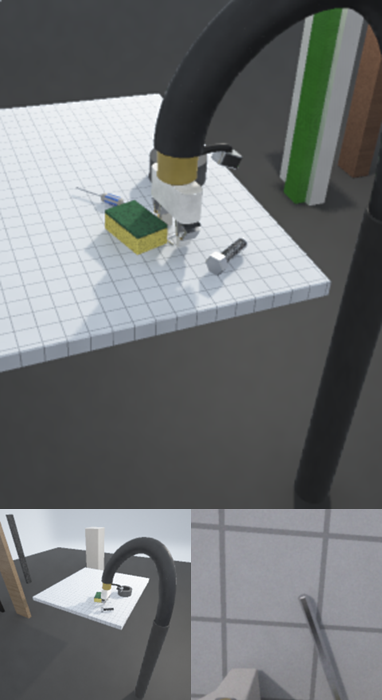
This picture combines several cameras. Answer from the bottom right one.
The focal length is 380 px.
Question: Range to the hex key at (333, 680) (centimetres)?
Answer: roughly 13.5 centimetres

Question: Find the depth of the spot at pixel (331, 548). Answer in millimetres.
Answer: roughly 117 millimetres

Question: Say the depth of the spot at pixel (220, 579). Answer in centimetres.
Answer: roughly 12.5 centimetres

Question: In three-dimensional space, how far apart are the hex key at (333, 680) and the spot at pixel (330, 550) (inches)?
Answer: roughly 1.8 inches

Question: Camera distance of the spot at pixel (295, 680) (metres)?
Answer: roughly 0.139 metres

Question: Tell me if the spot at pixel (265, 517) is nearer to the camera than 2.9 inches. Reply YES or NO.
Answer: NO

